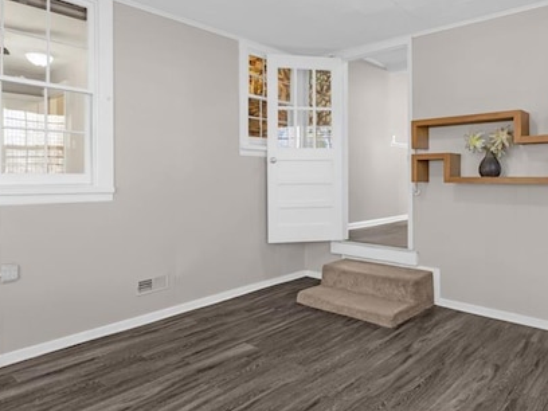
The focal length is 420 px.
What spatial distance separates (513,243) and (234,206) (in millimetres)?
2425

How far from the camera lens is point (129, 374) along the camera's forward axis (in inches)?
103

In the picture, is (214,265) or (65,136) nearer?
(65,136)

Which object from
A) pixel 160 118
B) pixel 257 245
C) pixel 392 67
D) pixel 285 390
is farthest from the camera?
pixel 392 67

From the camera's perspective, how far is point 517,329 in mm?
2998

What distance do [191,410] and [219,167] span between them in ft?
7.13

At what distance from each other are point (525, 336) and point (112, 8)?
12.4 ft

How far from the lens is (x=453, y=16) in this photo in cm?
321

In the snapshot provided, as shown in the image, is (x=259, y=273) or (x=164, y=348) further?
(x=259, y=273)

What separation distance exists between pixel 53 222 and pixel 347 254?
2599 mm

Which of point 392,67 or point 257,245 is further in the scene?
point 392,67

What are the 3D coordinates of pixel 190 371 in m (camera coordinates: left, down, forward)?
(0.48, 0.97, 2.62)

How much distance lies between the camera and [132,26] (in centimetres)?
326

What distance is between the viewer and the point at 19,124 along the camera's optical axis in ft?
9.50

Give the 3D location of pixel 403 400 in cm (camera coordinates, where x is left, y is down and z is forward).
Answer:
(-67, 100, 216)

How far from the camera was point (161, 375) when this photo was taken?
2588 millimetres

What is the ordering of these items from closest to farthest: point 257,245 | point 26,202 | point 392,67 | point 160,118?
1. point 26,202
2. point 160,118
3. point 257,245
4. point 392,67

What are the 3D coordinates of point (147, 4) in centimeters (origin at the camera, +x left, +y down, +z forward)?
(95, -153, 328)

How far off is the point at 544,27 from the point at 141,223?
3388mm

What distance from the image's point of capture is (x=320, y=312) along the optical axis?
140 inches

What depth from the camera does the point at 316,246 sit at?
4.64 m

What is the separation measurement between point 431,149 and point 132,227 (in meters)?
2.56

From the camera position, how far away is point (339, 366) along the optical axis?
259 cm
